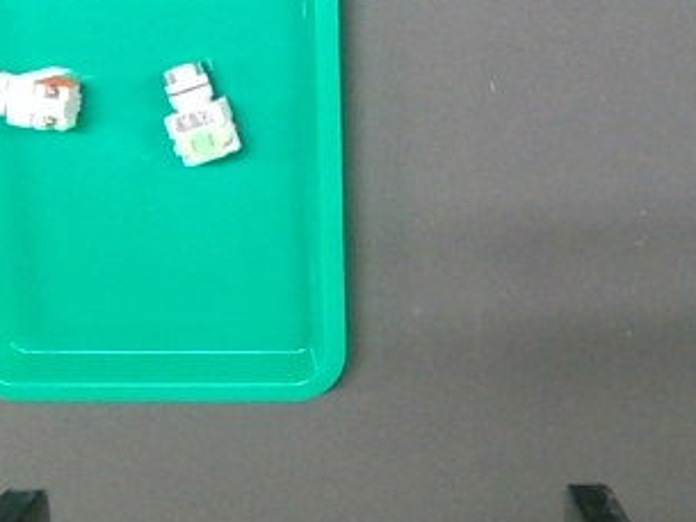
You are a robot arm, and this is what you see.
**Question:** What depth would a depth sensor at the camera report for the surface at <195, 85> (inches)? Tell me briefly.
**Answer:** The surface at <195, 85> is at a depth of 21.7in.

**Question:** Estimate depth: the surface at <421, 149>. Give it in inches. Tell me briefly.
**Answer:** The surface at <421, 149> is at a depth of 23.0in.

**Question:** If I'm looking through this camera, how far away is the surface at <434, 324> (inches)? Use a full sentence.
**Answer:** Looking through the camera, the surface at <434, 324> is about 24.4in away.

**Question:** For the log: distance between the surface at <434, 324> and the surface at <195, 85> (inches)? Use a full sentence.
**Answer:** The surface at <434, 324> and the surface at <195, 85> sit about 9.0in from each other.

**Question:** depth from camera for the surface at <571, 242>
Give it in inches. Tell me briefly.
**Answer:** From the lens, the surface at <571, 242> is about 23.5in away.

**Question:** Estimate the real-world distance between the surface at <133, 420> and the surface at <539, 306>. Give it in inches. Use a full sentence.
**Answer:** The vector from the surface at <133, 420> to the surface at <539, 306> has a length of 11.9in.

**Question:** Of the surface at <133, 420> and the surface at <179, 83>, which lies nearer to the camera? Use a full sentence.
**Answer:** Depth-wise, of the surface at <133, 420> and the surface at <179, 83>, the nearer is the surface at <179, 83>.

